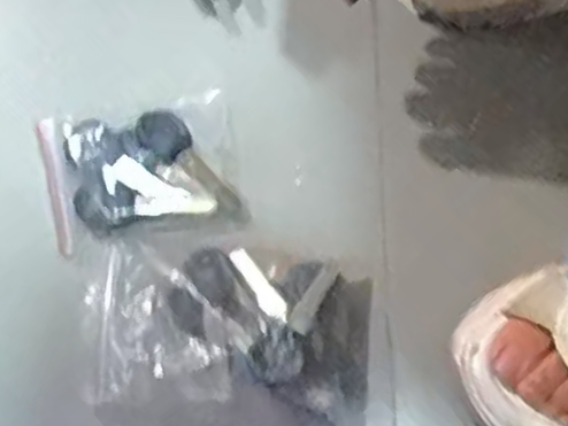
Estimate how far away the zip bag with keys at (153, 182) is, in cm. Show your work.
Edge pixels: (46, 189), (230, 155)
Real size ≈ 10.6 cm
Size in pixels = √((230 - 46)² + (189 - 155)²) = 187 px
Focal length ≈ 860 px
Distance = focal length · real size / size in pixels = 860 · 10.6 / 187 = 48.7 cm
